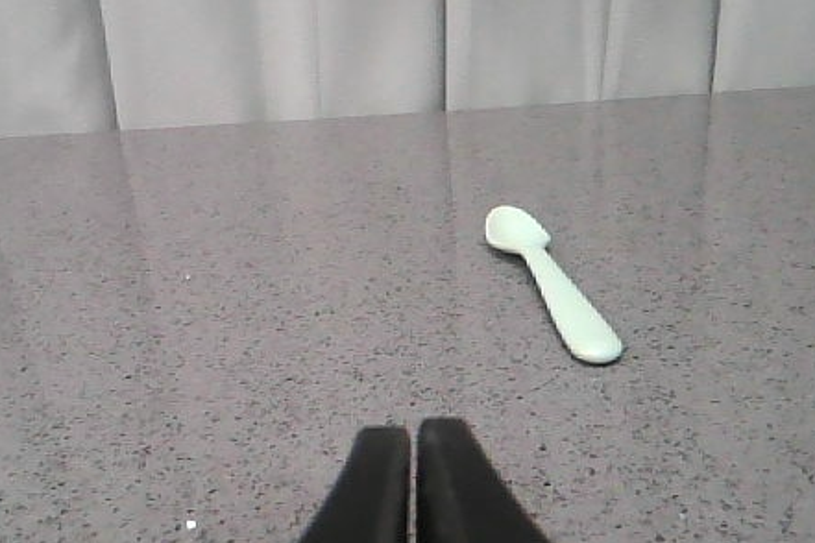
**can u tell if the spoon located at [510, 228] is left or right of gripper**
Right.

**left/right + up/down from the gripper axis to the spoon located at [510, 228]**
2.5 in right, 3.8 in down.

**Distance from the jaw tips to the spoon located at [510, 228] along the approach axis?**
14.3 in.

